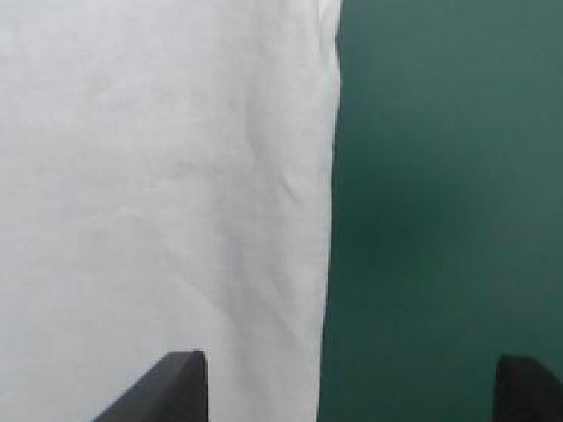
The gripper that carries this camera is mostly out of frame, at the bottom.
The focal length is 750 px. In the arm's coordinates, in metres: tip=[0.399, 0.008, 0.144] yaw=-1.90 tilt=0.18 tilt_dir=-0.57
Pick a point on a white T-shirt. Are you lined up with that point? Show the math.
White T-shirt: pixel (99, 62)
Spot straight below the gripper: (336, 291)
Offset right in the image ~ -0.054 m
Offset up in the image ~ 0.054 m
Image right, in the arm's axes = (cos(yaw), sin(yaw)) = (cos(-1.90), sin(-1.90)) = (-0.323, -0.946)
Image up, in the arm's axes = (-sin(yaw), cos(yaw)) = (0.946, -0.323)
Move = offset right * image right + offset up * image up = -0.054 * (-0.323, -0.946) + 0.054 * (0.946, -0.323) = (0.069, 0.034) m
Goal = tip + move = (0.399, 0.008) + (0.069, 0.034) = (0.468, 0.042) m
Distance to move = sqrt(0.069**2 + 0.034**2) = 0.077 m
Lined up (within 0.02 m)? 0.077 >= 0.02, so no
